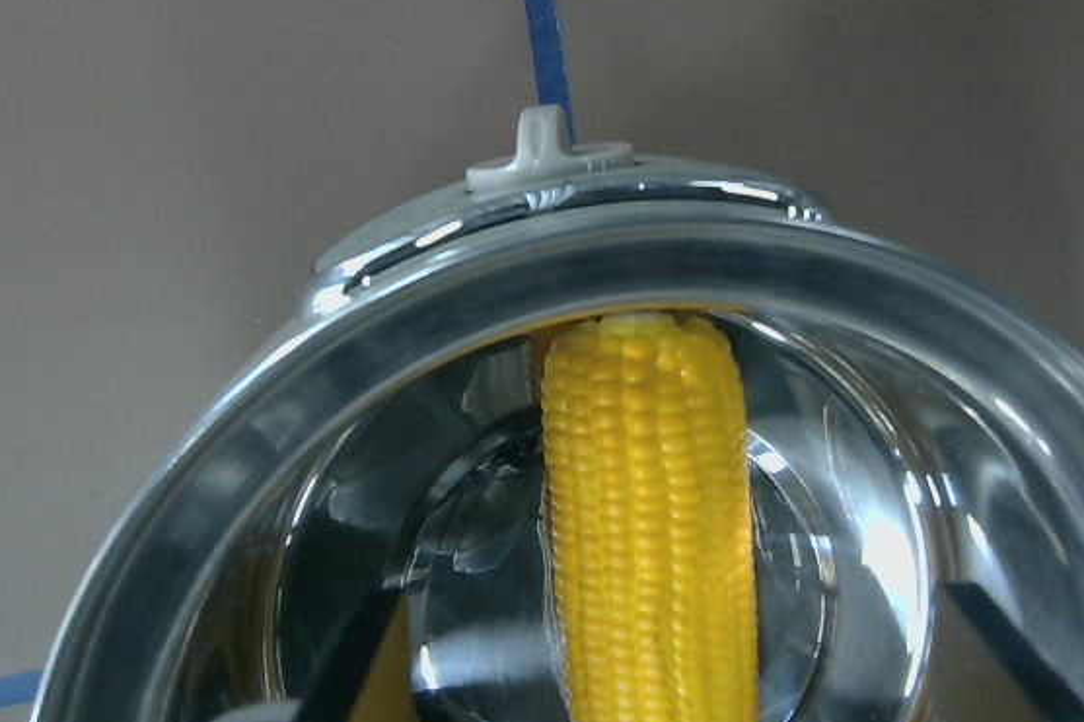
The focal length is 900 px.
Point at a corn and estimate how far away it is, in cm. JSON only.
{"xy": [647, 458], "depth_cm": 20.8}
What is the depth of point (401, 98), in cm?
28.2
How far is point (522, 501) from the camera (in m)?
0.256
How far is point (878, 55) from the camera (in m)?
0.299
